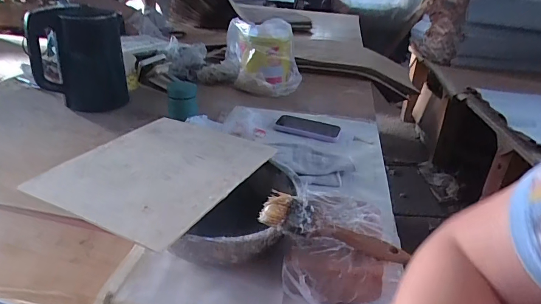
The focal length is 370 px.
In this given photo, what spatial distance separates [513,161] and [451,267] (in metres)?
1.195

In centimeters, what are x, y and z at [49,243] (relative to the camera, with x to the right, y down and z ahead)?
(-29.9, 12.4, 50.3)

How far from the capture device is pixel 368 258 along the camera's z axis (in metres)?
0.422

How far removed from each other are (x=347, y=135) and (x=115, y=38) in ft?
1.982

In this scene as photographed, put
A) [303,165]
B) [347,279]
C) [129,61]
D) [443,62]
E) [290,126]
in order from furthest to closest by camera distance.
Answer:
[443,62]
[129,61]
[290,126]
[303,165]
[347,279]

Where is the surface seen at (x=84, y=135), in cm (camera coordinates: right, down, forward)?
(-40.5, -3.6, 80.8)

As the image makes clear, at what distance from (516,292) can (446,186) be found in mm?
1747

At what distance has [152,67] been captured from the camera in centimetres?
110.6

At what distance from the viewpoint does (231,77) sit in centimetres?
118.4

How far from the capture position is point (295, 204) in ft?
1.471

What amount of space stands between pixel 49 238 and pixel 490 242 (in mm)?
528

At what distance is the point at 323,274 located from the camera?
41.9 centimetres

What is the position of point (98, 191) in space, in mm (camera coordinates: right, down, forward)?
(-218, 50, 472)

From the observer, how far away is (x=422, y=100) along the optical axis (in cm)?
220.3

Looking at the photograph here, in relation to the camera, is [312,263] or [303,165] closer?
[312,263]

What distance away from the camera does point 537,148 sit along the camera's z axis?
1186mm

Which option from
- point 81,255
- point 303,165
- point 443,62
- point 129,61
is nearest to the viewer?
point 81,255

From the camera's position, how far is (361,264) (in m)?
0.417

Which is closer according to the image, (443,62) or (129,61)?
(129,61)

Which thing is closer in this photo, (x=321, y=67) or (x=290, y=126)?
(x=290, y=126)

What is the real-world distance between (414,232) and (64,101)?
58.42 inches

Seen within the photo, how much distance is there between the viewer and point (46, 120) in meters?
0.854

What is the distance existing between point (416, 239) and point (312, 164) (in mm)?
1179
